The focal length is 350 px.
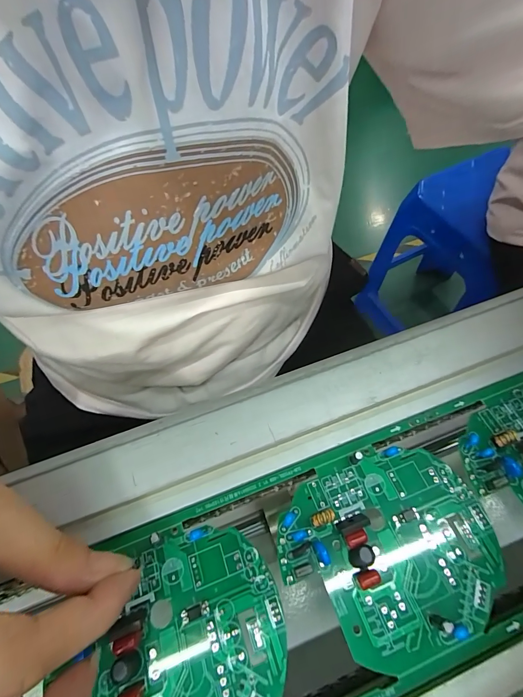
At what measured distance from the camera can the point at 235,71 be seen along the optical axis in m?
0.14

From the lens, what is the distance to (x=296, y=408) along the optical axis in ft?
0.61

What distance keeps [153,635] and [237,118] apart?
230 mm

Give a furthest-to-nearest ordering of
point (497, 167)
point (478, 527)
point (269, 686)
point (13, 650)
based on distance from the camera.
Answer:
point (497, 167) > point (478, 527) > point (269, 686) > point (13, 650)

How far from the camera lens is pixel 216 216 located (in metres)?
0.19

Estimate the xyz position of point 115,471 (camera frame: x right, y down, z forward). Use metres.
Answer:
(-0.073, 0.062, 0.173)

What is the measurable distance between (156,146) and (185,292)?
0.09 m

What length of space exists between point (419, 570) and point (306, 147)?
0.713 ft

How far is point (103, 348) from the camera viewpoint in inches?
9.70

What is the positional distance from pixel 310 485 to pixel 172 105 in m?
0.18

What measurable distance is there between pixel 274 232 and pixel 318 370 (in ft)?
0.31

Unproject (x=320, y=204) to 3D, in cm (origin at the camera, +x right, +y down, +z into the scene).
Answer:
(3.6, -8.8, 21.0)

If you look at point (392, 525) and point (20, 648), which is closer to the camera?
point (20, 648)

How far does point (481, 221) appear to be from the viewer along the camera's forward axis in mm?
614

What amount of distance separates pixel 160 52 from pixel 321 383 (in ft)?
0.53

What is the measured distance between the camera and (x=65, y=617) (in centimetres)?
11.7

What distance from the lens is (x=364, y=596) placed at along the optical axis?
0.15 meters

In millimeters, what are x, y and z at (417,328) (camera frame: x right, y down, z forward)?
(94, -12, 208)

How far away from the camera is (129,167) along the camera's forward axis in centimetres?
16.2

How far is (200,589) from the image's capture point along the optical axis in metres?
0.16

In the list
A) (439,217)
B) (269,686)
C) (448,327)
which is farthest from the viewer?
(439,217)

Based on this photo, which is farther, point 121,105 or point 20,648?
point 121,105

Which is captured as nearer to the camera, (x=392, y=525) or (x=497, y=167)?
(x=392, y=525)
